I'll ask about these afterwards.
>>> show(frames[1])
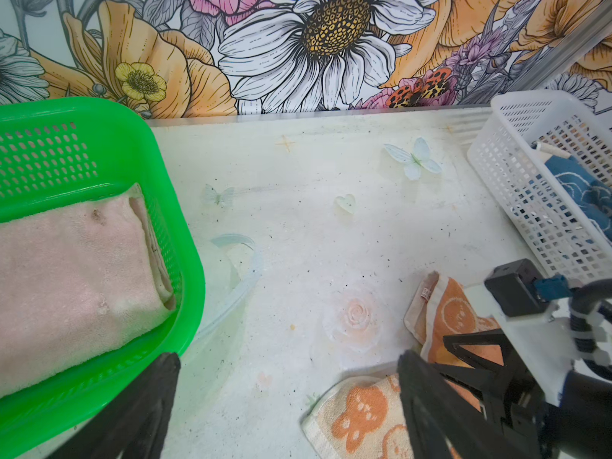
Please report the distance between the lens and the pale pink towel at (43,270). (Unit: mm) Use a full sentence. The pale pink towel at (43,270) lies at roughly 238 mm from the camera.
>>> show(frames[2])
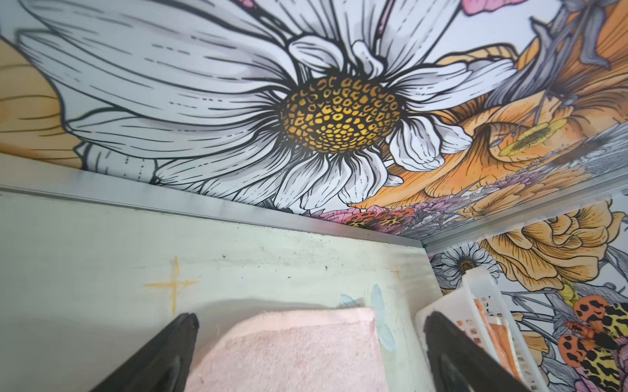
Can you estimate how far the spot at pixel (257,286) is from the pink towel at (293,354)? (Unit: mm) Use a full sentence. The distance from the pink towel at (293,354) to the spot at pixel (257,286) is 66 mm.
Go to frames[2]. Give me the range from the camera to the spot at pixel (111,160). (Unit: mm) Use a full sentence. From the lens, the spot at pixel (111,160) is about 175 mm away.
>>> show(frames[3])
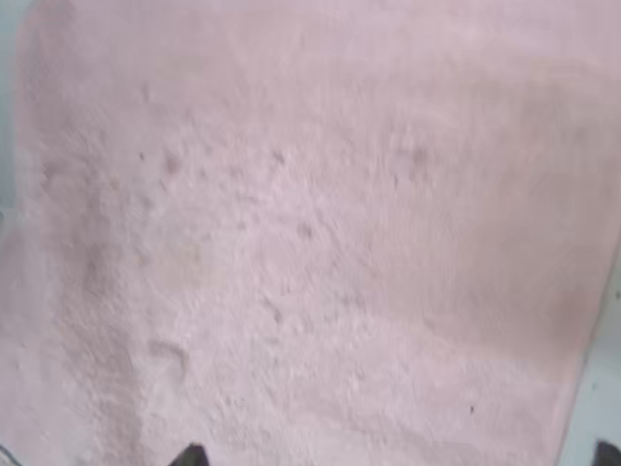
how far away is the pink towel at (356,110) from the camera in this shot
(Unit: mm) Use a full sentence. The camera sees the pink towel at (356,110) at a depth of 215 mm.
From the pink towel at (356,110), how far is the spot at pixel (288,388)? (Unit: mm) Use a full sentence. The segment joining the pink towel at (356,110) and the spot at pixel (288,388) has a length of 115 mm.
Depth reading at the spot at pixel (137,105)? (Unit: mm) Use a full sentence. The spot at pixel (137,105) lies at roughly 265 mm from the camera.
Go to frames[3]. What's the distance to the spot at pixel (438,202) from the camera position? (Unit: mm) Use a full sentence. The picture puts the spot at pixel (438,202) at a depth of 196 mm.
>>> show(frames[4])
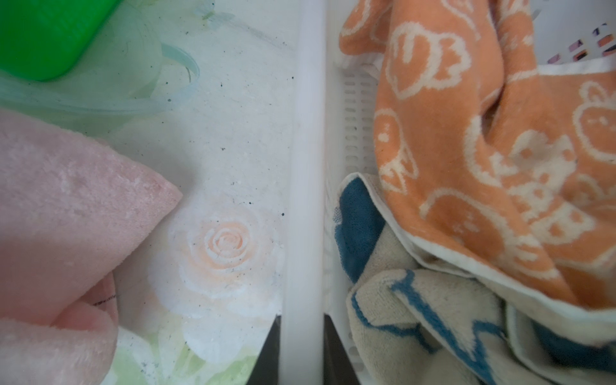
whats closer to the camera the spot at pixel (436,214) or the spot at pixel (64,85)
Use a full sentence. Of the spot at pixel (436,214) and the spot at pixel (64,85), the one in front from the camera's view is the spot at pixel (436,214).
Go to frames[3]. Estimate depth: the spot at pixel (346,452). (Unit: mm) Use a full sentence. Measured from the camera, the spot at pixel (346,452) is 204 mm away.
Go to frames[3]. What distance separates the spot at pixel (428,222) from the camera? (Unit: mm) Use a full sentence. The spot at pixel (428,222) has a depth from the camera of 197 mm.
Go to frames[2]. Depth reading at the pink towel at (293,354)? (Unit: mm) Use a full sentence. Along the camera's viewing axis, the pink towel at (293,354) is 215 mm out.
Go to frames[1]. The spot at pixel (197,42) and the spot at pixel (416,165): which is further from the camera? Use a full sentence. Of the spot at pixel (197,42) and the spot at pixel (416,165), the camera is farther from the spot at pixel (416,165).
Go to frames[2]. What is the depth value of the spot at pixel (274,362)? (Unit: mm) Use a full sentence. Seen from the camera, the spot at pixel (274,362) lies at a depth of 200 mm.
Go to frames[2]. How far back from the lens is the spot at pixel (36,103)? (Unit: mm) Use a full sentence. In camera coordinates, the spot at pixel (36,103) has a depth of 128 mm.
